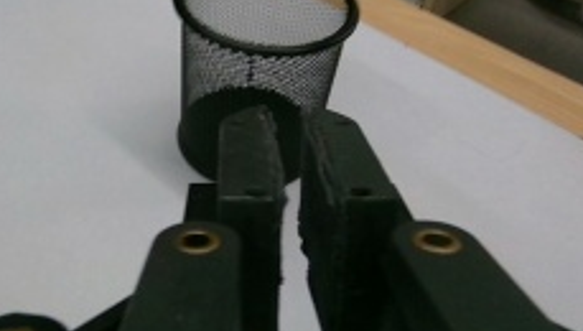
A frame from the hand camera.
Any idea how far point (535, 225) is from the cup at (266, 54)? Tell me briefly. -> I'd say 0.186 metres.
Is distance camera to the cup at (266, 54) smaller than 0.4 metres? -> Yes
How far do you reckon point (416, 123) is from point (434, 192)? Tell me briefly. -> approx 0.058 metres
